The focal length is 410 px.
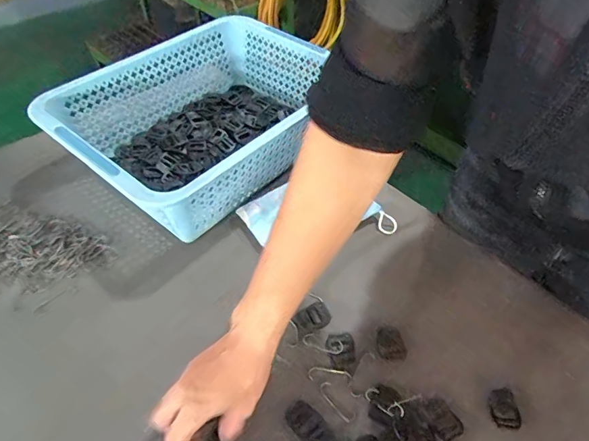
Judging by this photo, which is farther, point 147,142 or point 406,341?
point 147,142

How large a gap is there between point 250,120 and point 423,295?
411 mm

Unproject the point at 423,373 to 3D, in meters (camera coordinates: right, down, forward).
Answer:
(0.140, 0.164, 0.432)

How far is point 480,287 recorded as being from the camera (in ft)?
1.629

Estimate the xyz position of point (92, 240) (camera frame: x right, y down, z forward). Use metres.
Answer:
(-0.264, 0.027, 0.552)

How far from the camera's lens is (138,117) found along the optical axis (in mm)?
681

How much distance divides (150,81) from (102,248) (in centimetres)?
29.1

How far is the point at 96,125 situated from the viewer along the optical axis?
0.633 meters

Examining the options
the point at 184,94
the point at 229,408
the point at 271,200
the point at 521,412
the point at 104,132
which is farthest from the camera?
the point at 184,94

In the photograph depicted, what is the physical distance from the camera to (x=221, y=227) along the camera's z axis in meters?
0.573

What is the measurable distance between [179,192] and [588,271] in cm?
42.1

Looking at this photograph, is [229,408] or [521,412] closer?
[229,408]

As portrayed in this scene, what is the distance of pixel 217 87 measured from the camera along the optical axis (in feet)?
2.548

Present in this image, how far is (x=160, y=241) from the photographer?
1.829 ft

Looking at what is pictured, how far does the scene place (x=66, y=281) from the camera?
20.26 inches

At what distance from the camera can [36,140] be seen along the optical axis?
67.4 centimetres

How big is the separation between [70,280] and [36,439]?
0.180 metres

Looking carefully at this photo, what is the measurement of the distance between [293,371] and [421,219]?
0.274 m

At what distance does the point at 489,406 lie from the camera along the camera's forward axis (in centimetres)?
40.5

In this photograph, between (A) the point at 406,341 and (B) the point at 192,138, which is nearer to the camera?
(A) the point at 406,341

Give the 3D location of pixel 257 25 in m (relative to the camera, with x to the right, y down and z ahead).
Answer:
(-0.062, -0.337, 0.727)

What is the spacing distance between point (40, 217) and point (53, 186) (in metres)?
0.058

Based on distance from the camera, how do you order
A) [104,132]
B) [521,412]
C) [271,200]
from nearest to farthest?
1. [521,412]
2. [271,200]
3. [104,132]
